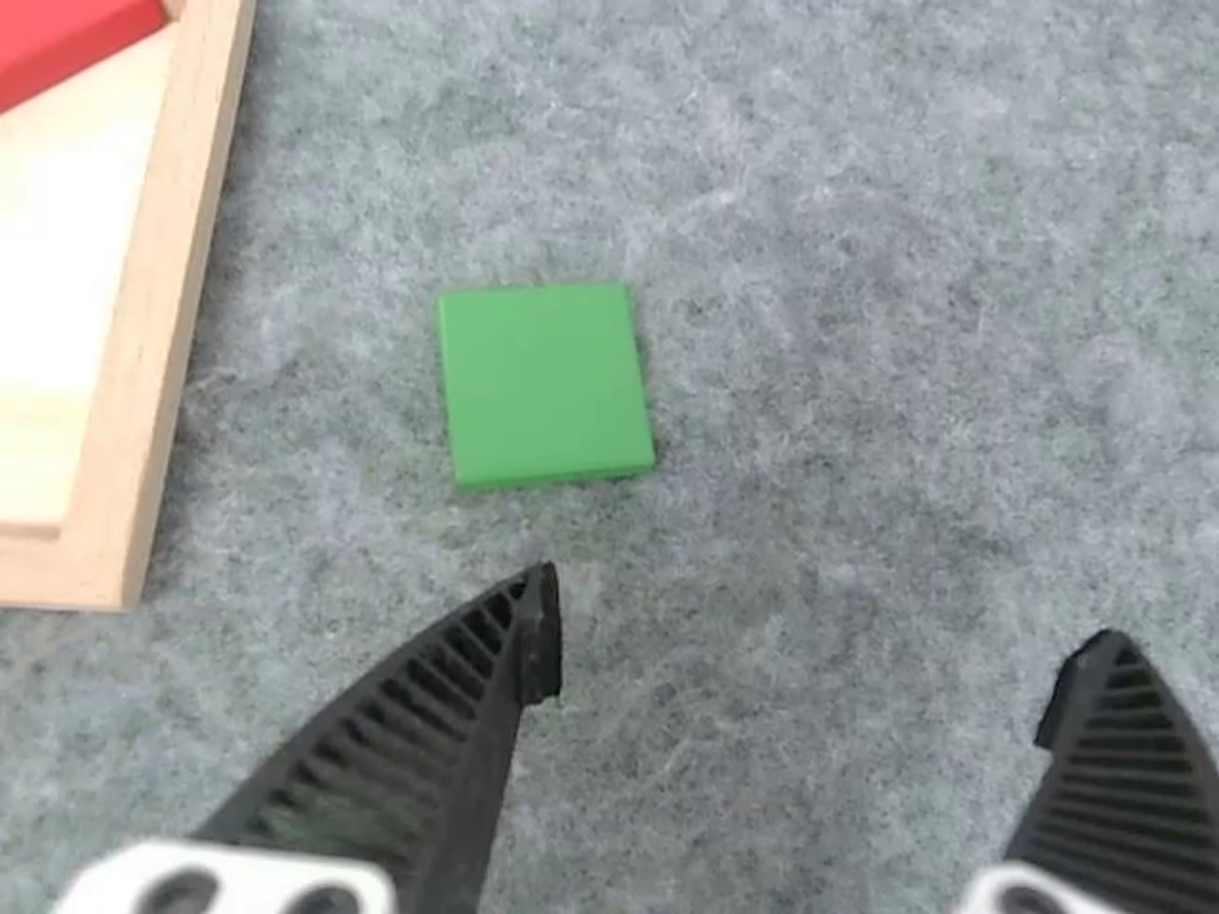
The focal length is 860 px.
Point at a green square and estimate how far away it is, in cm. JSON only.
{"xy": [545, 383], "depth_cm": 15.6}
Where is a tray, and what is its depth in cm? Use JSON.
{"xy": [162, 343], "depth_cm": 14.5}
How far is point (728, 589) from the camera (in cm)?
16.1
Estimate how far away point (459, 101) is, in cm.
17.8
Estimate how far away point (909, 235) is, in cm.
18.7
